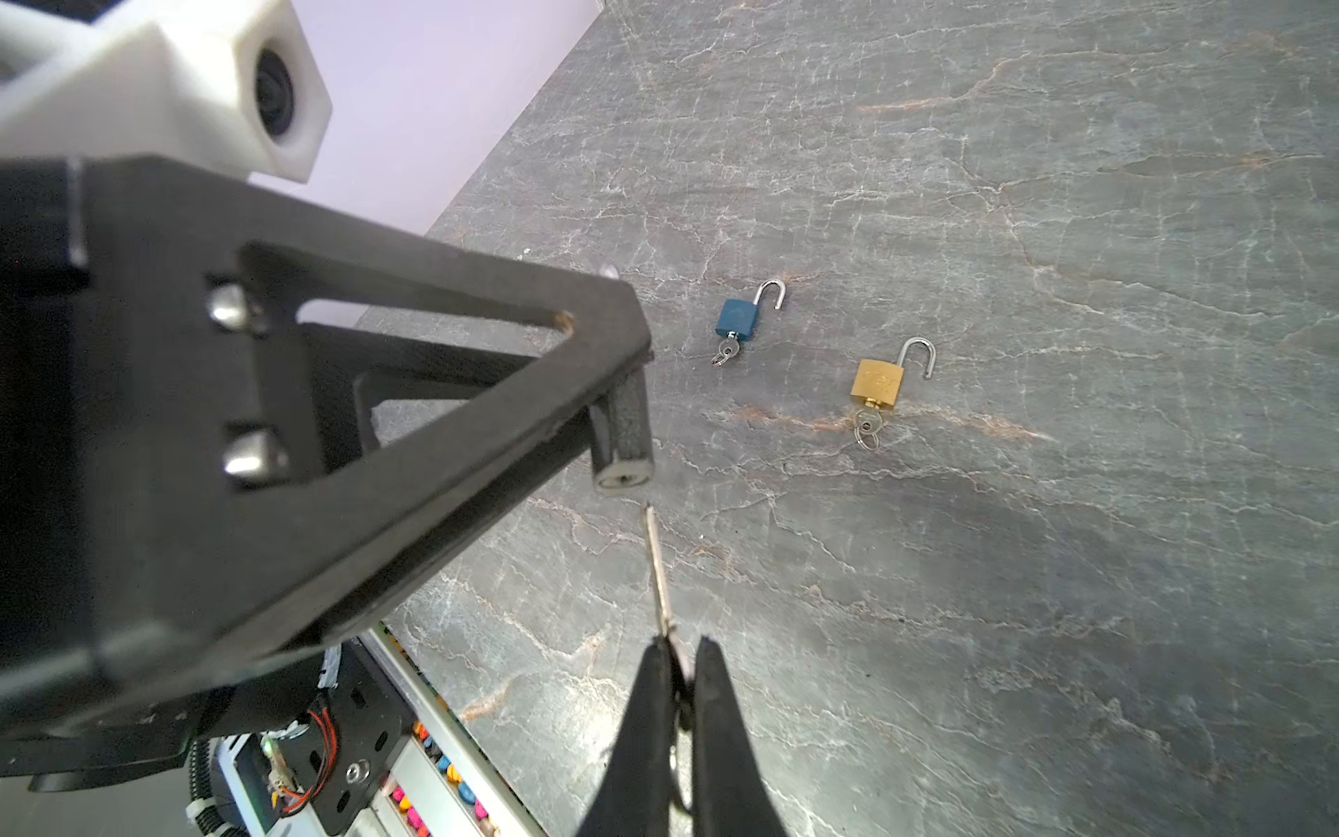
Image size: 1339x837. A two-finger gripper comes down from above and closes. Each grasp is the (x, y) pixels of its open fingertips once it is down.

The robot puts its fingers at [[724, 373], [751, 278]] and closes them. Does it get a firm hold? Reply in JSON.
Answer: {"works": false, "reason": "slips"}

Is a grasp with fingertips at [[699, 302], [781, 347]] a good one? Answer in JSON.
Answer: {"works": true}

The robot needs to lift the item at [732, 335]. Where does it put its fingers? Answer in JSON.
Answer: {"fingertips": [[709, 291], [780, 352]]}

